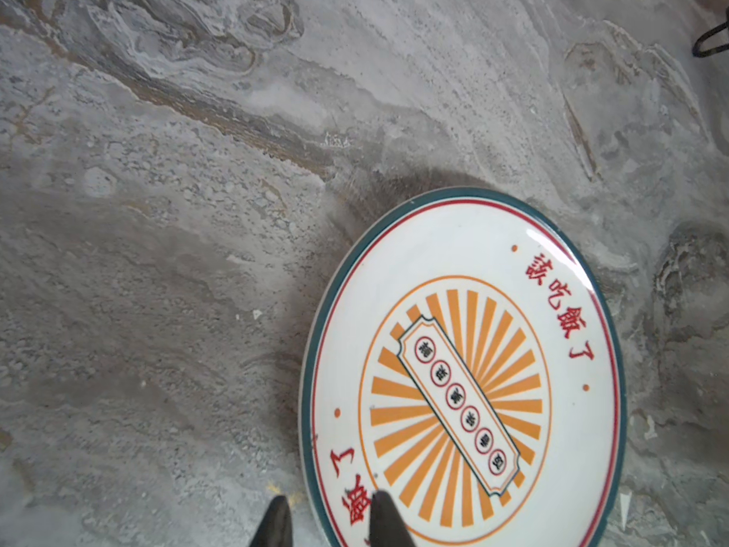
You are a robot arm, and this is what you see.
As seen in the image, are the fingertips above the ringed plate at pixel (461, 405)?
No.
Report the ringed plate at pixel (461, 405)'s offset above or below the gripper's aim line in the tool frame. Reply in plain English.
The gripper's vertical error to the ringed plate at pixel (461, 405), expressed in its own frame, is 0.040 metres down.
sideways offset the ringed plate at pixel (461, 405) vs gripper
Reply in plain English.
The left-right offset of the ringed plate with respect to the end effector is 0.063 metres right.
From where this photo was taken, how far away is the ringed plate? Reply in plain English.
By my estimate, the ringed plate is 0.184 metres from the camera.
